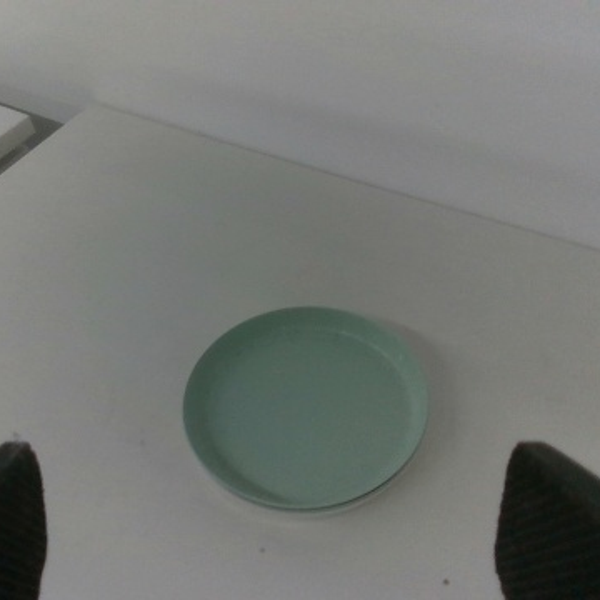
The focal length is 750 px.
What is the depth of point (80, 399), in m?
0.627
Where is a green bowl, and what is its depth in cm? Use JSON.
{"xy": [307, 390], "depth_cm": 59.7}
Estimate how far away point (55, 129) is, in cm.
101.0
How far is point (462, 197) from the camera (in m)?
0.720
